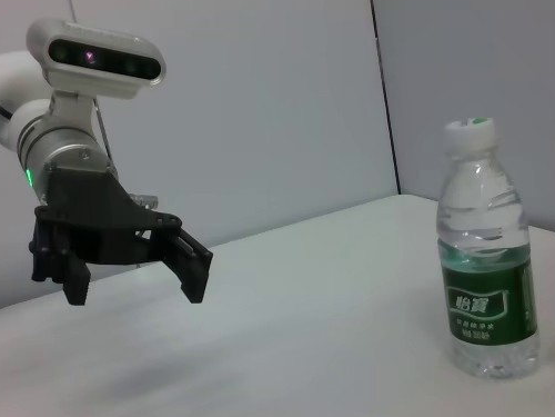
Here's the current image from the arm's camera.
Operator: quick check: pixel <220, 377> or pixel <261, 133> closer to cam? Tell me briefly.
Robot: Pixel <220, 377> and pixel <261, 133> differ in depth, and the closer of them is pixel <220, 377>.
Operator: Which is closer to the camera if you compare pixel <215, 150> and pixel <86, 340>? Tell me briefly.
Robot: Between pixel <215, 150> and pixel <86, 340>, the lens is nearest to pixel <86, 340>.
Operator: How distant is pixel <220, 377> from pixel <86, 340>? [m] Round it. Tell me briefly.
Robot: The distance from pixel <86, 340> to pixel <220, 377> is 0.19 metres.
